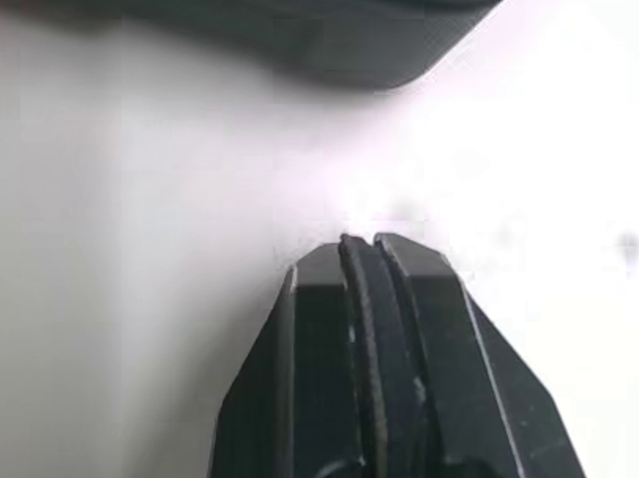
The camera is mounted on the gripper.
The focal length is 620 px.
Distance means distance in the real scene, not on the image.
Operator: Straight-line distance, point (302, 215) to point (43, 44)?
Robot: roughly 4.9 centimetres
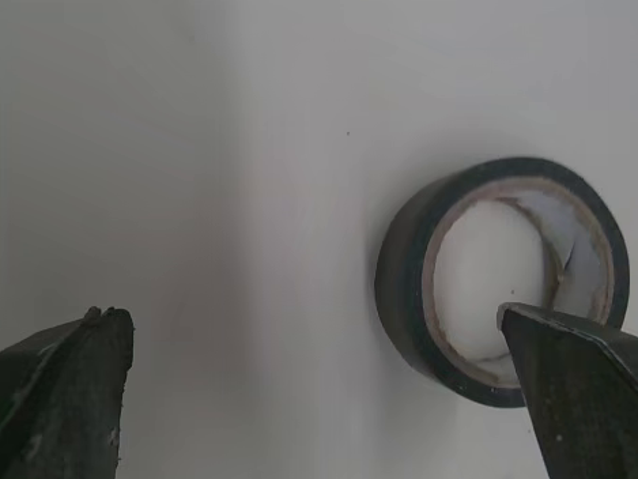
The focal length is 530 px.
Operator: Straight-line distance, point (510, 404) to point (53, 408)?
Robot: roughly 8.8 centimetres
